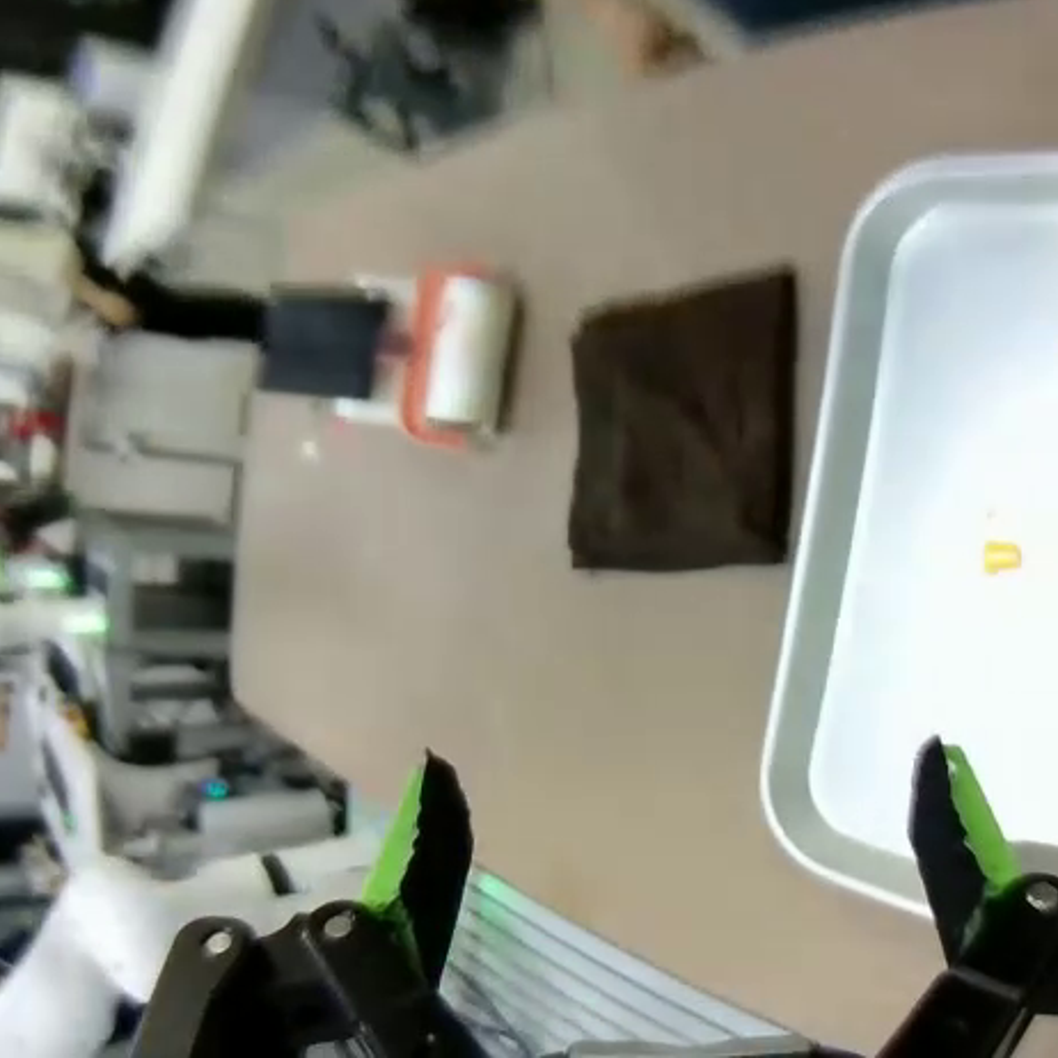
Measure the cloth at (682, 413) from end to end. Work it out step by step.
Physical span ~ 16.2 cm
Endpoints: (679, 568), (686, 293)
Apparent span = sqrt((686 - 679)**2 + (568 - 293)**2) = 275 px
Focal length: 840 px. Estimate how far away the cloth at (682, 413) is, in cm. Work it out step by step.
Depth = focal length * physical span / apparent span = 840 * 16.2 / 275 = 49.5 cm
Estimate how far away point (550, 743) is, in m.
0.550
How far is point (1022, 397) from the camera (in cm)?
36.2
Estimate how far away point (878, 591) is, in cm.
40.3
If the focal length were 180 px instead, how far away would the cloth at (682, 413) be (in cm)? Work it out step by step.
Depth = focal length * physical span / apparent span = 180 * 16.2 / 275 = 10.6 cm
